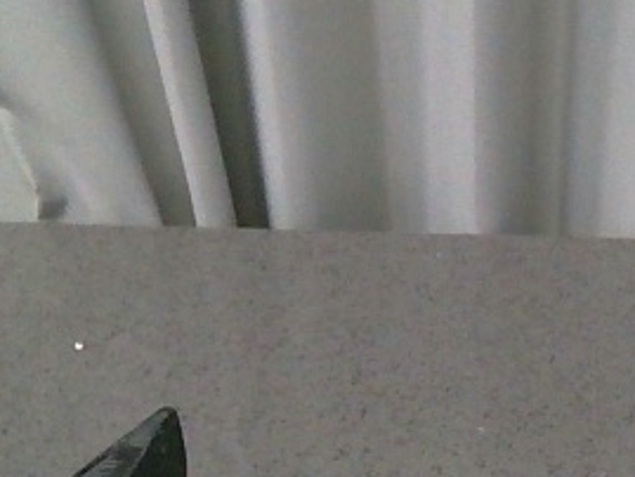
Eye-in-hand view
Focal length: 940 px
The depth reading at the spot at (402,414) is 52 cm.
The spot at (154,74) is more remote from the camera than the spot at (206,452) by 18 cm.
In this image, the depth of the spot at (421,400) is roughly 53 cm.
